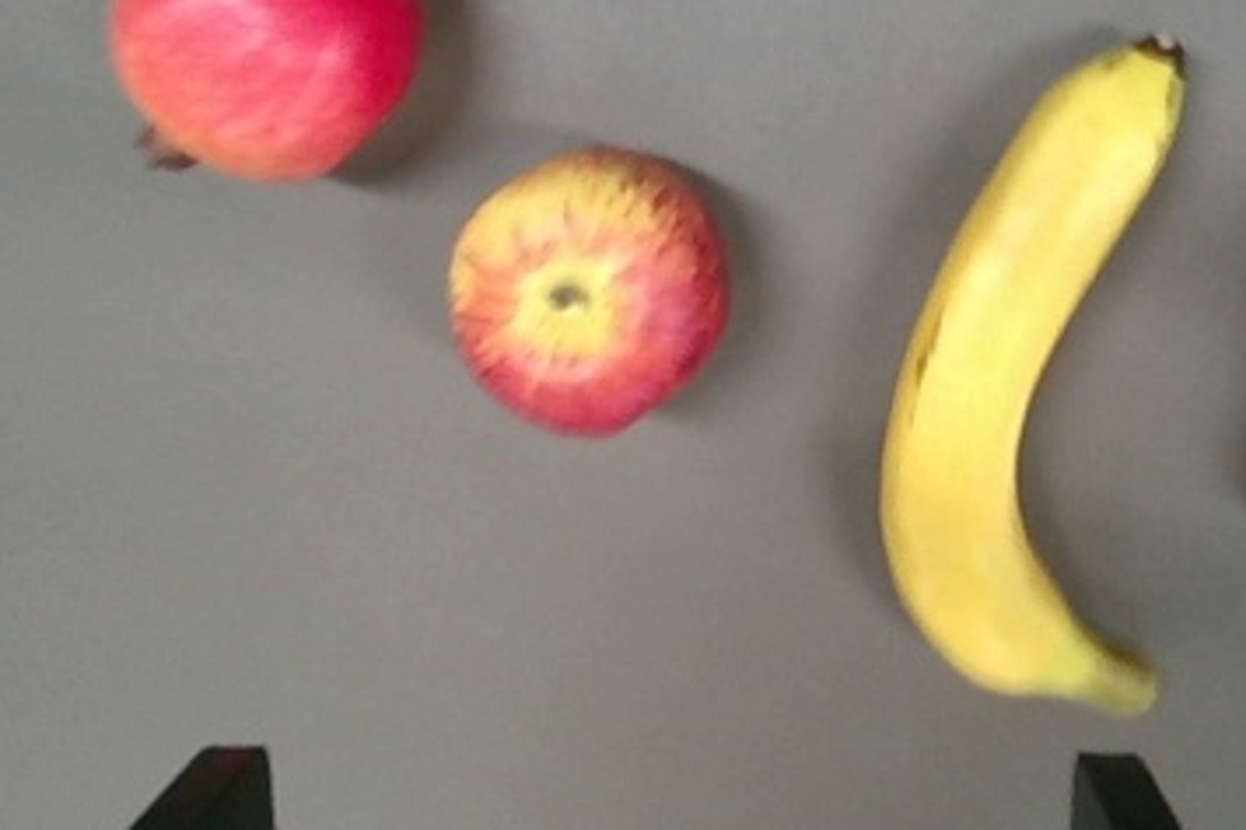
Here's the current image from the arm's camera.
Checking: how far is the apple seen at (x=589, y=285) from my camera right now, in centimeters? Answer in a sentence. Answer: The camera sees the apple seen at (x=589, y=285) at a depth of 33.9 cm.
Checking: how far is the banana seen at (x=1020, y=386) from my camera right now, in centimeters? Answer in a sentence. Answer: The camera sees the banana seen at (x=1020, y=386) at a depth of 35.8 cm.
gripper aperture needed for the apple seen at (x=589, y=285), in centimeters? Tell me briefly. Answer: The apple seen at (x=589, y=285) has a width of 7.2 cm.
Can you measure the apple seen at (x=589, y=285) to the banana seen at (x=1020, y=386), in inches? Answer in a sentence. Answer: The distance separating the apple seen at (x=589, y=285) and the banana seen at (x=1020, y=386) is roughly 4.6 in.
